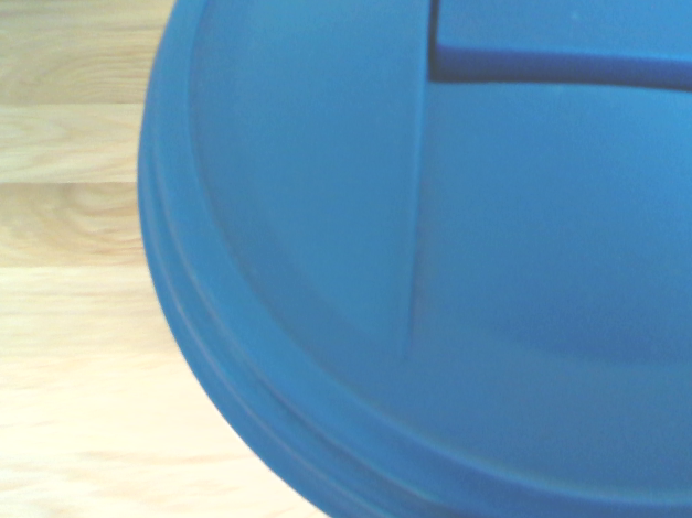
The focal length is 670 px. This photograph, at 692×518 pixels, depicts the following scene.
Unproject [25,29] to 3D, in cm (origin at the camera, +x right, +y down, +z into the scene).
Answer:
(-20.2, -14.6, 42.6)

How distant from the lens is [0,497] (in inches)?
14.03

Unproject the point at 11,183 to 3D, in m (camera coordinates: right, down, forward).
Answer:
(-0.195, -0.044, 0.395)

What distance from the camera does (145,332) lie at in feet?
1.250

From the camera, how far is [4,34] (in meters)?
0.424

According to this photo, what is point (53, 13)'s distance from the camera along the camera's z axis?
43.1cm

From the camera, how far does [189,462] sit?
0.366 meters

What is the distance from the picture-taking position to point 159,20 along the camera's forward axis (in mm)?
434

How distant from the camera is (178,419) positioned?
371mm

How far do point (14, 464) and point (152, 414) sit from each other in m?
0.075

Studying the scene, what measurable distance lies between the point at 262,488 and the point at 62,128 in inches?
9.57

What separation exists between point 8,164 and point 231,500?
0.233 meters

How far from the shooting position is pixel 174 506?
14.16 inches

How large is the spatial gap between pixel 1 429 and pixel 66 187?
0.139 meters

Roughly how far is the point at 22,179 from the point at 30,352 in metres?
0.102

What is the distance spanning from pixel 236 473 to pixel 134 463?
5.5 centimetres

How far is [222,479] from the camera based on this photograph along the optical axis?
36.5 cm

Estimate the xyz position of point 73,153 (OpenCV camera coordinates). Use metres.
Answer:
(-0.162, -0.063, 0.402)
